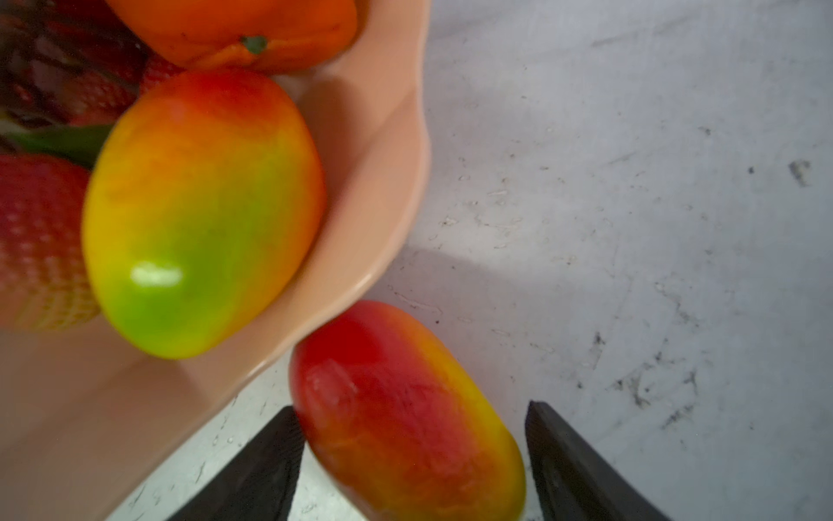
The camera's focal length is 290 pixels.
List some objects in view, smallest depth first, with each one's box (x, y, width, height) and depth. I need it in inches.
- orange fruit: [107, 0, 250, 74]; 3.0 in
- green leaf: [240, 36, 28, 19]; 3.0 in

